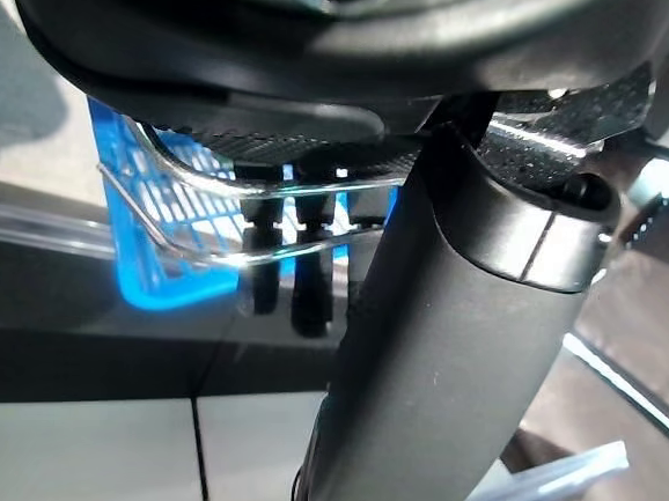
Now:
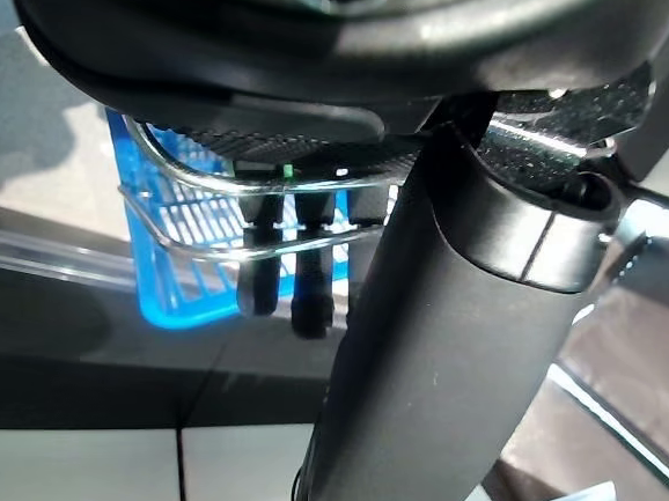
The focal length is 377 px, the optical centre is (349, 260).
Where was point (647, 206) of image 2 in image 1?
[664, 165]
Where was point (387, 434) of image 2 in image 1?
moved
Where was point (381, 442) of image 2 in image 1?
moved
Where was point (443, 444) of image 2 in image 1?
moved
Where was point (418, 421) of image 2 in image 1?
moved
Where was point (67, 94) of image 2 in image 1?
hidden
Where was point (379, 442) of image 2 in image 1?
moved
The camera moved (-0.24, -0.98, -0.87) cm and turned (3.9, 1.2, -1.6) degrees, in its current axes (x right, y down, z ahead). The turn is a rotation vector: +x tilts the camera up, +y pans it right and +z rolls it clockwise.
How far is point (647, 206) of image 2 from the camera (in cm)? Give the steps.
Same point in image 1: (664, 165)
Lens distortion: small
With the camera's turn undone = (664, 165) rotated by (-3.9, -1.2, 1.6) degrees = (649, 202)
Disparity in y = 202 − 206 = -4 px, too small to triangulate
Depth ≈ 77.1 cm
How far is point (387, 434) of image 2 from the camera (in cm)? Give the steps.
Same point in image 1: it moved, so can't triangulate
Depth ≈ 7.1 cm
